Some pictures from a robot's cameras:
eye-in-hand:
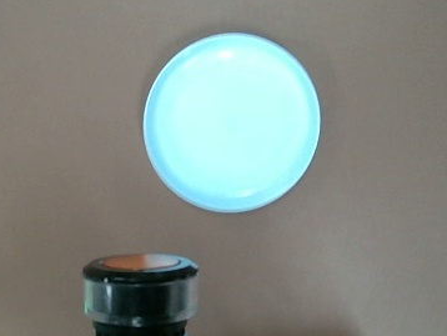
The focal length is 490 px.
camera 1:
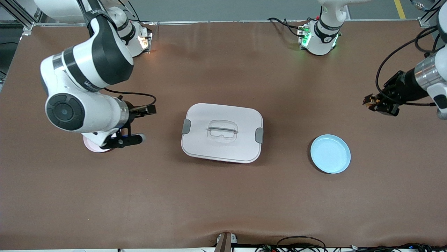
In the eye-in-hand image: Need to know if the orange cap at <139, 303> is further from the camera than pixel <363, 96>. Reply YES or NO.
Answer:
NO.
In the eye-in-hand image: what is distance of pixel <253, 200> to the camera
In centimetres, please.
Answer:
54.4 centimetres.
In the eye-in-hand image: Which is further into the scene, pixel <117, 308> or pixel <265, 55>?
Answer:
Pixel <265, 55>.
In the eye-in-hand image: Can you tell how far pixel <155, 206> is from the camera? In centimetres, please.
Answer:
55.4 centimetres.
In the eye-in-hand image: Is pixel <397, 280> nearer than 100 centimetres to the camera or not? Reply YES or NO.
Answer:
YES.
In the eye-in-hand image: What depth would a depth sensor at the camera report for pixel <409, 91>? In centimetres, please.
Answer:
54.2 centimetres.
